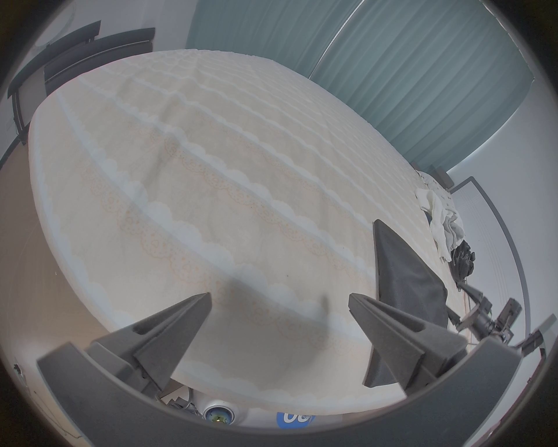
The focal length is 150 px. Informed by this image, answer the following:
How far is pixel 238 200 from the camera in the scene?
5.16 inches

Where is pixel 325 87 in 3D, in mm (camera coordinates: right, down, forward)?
(427, -1248, 1051)

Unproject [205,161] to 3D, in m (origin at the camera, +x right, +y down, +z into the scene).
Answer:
(-0.073, -0.062, 0.134)

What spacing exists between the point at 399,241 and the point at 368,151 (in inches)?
13.49

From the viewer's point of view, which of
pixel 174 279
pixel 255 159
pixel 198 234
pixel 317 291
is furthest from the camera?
pixel 255 159

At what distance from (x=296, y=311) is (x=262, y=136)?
0.214 meters

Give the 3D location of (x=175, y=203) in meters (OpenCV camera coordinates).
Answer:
(-0.080, -0.016, 0.103)

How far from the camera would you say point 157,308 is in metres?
0.068

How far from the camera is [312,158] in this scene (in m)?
0.222

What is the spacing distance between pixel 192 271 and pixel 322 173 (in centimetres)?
20.5

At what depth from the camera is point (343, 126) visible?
42.2cm

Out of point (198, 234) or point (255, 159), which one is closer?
point (198, 234)

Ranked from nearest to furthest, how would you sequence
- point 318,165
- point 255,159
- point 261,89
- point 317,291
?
point 317,291
point 255,159
point 318,165
point 261,89

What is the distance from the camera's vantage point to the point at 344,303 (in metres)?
0.128

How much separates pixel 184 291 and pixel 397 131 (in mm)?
1804

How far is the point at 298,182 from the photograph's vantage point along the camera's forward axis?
180mm

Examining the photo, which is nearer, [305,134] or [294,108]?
[305,134]

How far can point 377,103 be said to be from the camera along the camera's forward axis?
0.970m

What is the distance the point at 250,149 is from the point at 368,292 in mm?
222

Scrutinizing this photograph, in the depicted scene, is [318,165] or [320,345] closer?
[320,345]

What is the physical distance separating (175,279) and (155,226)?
4.1 centimetres

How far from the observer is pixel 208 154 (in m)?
0.141

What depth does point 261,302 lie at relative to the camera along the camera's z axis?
0.325ft
